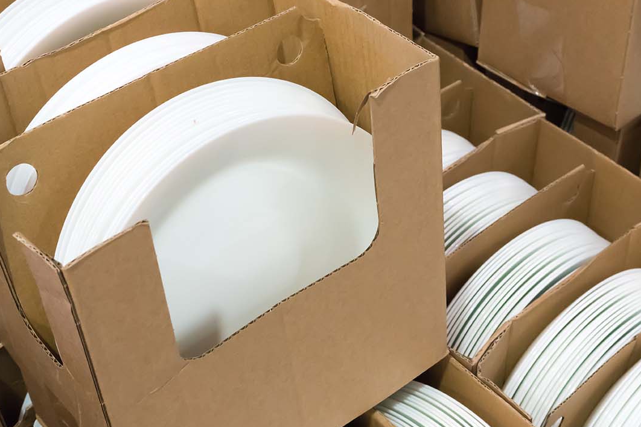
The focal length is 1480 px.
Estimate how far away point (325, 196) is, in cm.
114.3
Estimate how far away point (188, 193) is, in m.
1.06
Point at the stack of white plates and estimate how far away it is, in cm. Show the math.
Position in the image: (232, 198)
Endpoints: (58, 242), (372, 166)
Span in the image = √((372 − 58)² + (242 − 166)²) = 323 px
Physical span ≈ 23.5 cm
Distance = focal length × physical span / span in the image = 1480 × 23.5 / 323 = 107.7 cm
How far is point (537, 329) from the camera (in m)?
1.34
